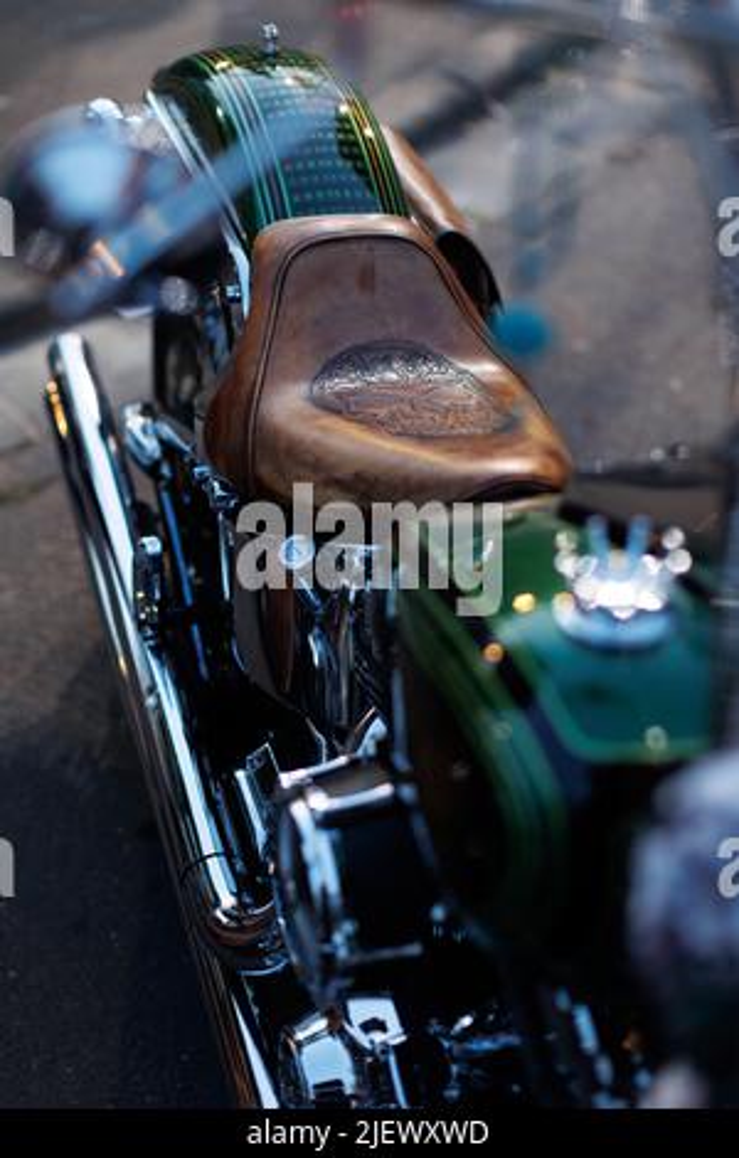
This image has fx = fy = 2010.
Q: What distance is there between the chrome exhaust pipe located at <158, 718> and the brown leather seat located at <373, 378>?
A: 1.6 feet
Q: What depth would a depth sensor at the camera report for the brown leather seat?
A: 6.8 feet
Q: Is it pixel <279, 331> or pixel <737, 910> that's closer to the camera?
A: pixel <737, 910>
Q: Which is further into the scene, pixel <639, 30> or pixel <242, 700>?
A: pixel <242, 700>
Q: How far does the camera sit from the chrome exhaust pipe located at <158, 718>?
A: 7.4 feet
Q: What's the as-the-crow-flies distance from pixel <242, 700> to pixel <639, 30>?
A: 3.1 feet
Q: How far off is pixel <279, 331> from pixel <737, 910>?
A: 2.7 feet
